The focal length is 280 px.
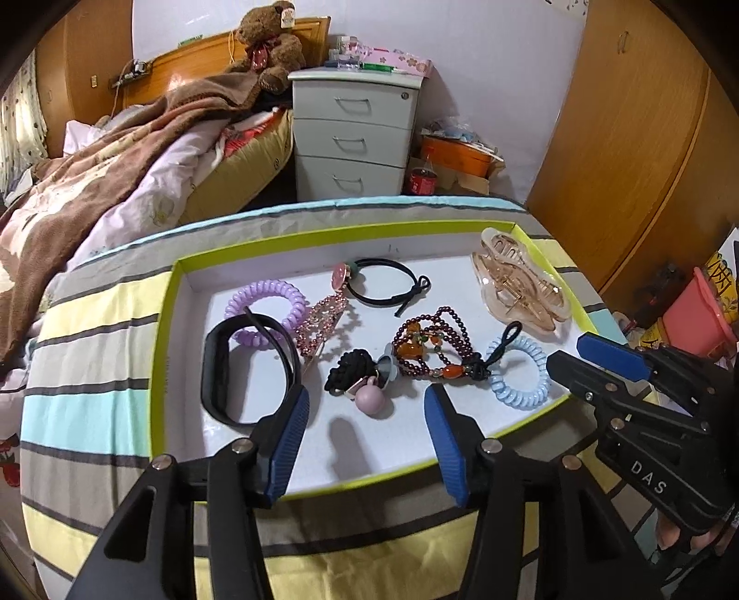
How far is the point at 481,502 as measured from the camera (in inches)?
2.43

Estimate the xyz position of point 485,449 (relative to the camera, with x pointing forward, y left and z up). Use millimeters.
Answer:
(74, -37, -40)

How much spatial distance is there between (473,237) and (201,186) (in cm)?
63.0

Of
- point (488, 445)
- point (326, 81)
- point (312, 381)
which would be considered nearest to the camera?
point (488, 445)

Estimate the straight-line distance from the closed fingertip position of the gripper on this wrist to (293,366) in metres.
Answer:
0.040

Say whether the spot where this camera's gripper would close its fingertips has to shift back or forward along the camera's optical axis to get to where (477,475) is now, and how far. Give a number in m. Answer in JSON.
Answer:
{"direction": "back", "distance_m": 0.061}

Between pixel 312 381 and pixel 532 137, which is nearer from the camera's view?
pixel 312 381

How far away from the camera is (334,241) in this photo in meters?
0.194

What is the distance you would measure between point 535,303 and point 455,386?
0.271ft

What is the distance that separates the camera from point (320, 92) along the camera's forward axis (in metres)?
0.658

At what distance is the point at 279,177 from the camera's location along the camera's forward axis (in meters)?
0.967

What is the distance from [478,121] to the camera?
976 mm

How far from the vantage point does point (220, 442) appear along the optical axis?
0.128 metres

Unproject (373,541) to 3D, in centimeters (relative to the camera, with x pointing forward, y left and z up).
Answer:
(10.9, -0.4, -11.1)

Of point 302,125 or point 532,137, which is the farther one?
point 532,137

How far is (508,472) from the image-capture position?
6.3 cm

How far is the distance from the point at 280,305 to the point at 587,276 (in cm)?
85.8

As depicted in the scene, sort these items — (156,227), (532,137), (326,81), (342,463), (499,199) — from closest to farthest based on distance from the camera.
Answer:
1. (342,463)
2. (499,199)
3. (156,227)
4. (326,81)
5. (532,137)

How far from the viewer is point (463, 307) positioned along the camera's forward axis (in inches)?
7.87

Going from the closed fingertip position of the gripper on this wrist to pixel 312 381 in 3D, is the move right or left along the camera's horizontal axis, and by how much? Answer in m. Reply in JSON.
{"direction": "left", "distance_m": 0.030}

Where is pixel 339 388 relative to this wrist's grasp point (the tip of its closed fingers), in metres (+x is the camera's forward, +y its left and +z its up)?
(0.014, 0.013, -0.002)

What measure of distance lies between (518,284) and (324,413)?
0.498 ft

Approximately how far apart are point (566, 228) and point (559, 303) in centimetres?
90.4

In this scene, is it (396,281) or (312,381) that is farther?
(396,281)

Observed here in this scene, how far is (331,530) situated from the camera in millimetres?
111

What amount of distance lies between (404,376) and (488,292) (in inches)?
3.60

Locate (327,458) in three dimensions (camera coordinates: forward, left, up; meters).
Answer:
(0.131, 0.019, -0.072)
